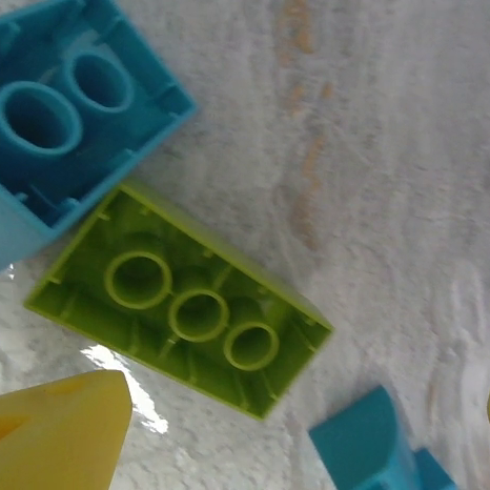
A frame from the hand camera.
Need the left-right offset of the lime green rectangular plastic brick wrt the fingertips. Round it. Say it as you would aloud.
Left three centimetres
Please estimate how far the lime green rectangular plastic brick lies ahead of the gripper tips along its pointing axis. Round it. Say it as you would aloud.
One centimetre
